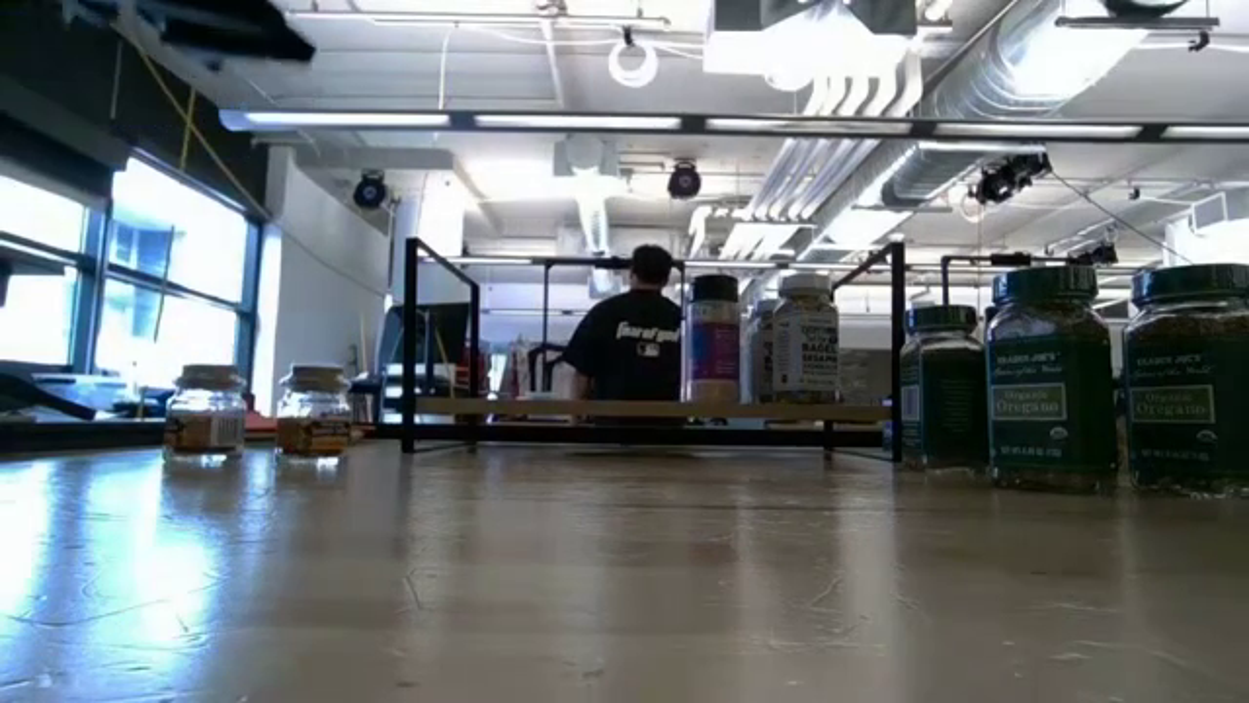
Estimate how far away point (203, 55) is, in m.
0.36
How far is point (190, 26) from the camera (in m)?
0.32
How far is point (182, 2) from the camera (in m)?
0.27
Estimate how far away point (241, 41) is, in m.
0.32
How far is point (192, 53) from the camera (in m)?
0.34
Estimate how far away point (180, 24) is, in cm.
31.6
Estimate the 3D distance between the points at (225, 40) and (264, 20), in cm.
5.6
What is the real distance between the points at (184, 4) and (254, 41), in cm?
4.8
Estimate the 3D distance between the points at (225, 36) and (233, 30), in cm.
0.5
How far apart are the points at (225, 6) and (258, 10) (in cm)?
1.3
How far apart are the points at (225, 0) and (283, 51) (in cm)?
4.3
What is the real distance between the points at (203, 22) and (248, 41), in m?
0.03
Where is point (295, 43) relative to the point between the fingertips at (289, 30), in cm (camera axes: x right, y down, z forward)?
-0.6, -0.2, 1.7
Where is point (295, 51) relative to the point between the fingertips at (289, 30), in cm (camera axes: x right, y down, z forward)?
-0.6, 0.2, 1.7
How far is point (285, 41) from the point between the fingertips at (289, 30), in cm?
1.9
